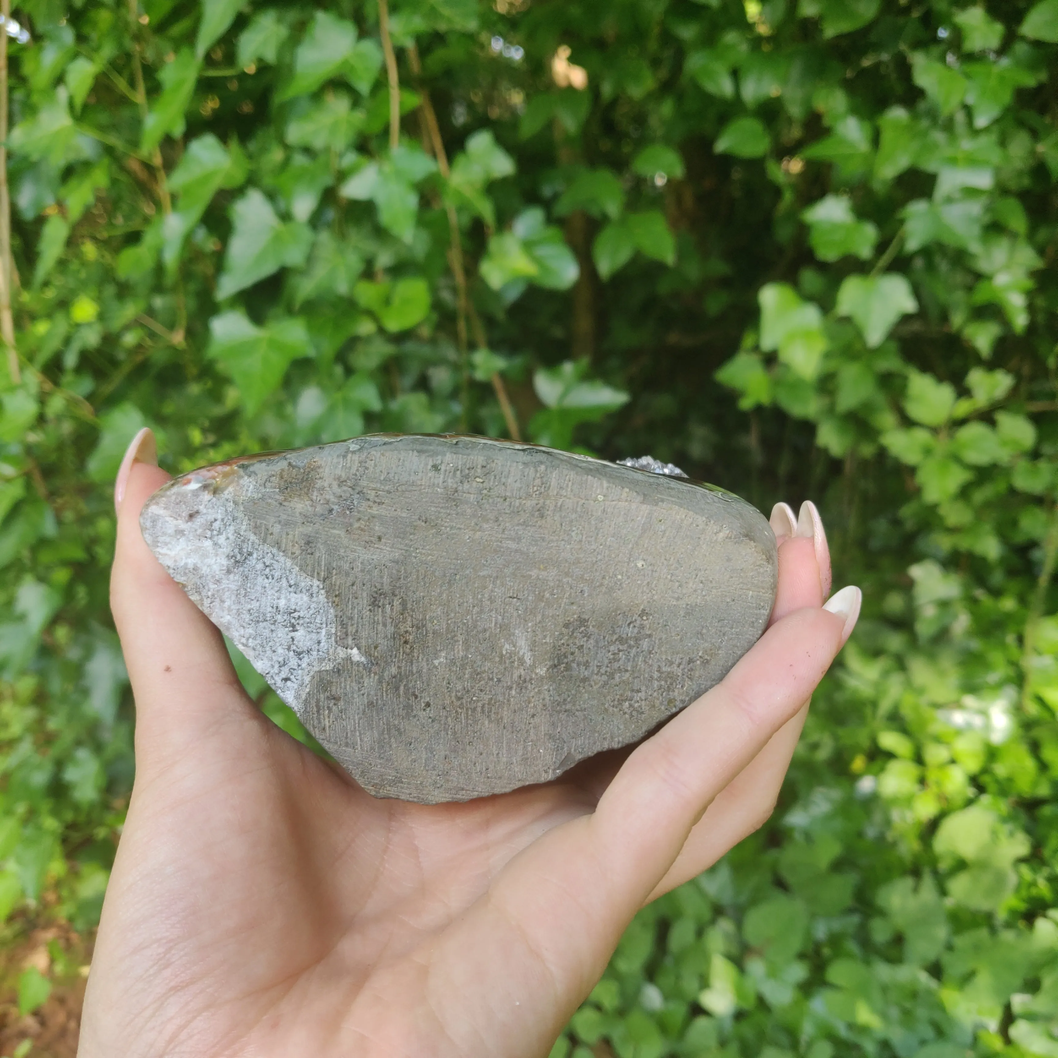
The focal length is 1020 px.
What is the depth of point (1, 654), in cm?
45.6
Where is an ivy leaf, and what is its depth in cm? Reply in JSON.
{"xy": [196, 189], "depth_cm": 42.3}
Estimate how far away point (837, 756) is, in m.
0.606
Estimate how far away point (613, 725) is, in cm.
39.0
